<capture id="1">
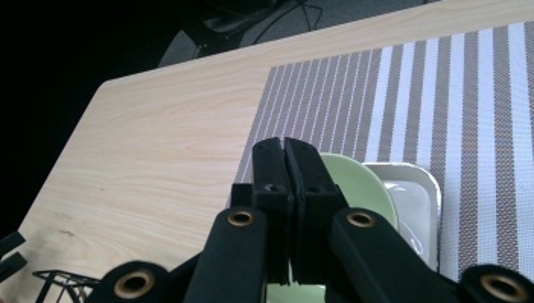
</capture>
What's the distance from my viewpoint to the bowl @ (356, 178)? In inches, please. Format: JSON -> {"estimate_in": 10.3}
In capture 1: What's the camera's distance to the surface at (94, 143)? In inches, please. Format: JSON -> {"estimate_in": 24.5}
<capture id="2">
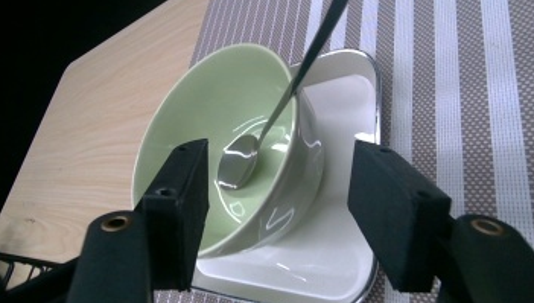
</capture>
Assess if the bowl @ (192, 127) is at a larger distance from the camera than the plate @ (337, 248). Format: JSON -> {"estimate": true}
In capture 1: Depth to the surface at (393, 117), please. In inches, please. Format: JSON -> {"estimate_in": 13.1}
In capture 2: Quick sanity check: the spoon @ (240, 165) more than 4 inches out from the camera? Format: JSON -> {"estimate": true}
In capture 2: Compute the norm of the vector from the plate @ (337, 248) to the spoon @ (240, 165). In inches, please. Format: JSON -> {"estimate_in": 3.0}
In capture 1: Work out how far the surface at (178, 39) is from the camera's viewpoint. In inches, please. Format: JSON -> {"estimate_in": 70.7}
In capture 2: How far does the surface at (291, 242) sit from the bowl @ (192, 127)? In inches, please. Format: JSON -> {"estimate_in": 3.9}
